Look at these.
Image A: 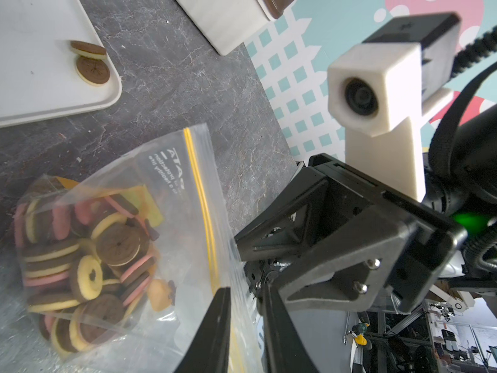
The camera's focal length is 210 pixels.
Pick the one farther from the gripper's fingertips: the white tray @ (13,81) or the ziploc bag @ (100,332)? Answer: the white tray
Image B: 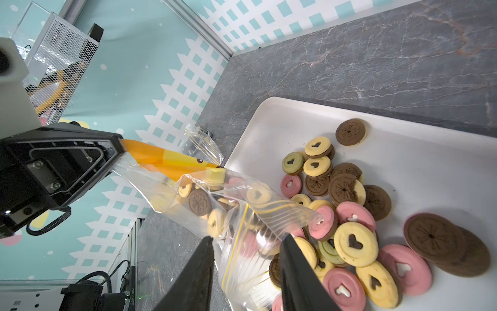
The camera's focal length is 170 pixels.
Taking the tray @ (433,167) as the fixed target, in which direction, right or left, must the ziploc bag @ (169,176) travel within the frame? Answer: right
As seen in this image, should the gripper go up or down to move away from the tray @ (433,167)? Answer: down
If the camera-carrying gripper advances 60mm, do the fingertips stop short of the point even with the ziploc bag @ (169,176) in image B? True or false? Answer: true
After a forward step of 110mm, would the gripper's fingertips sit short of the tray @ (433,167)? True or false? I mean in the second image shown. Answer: false
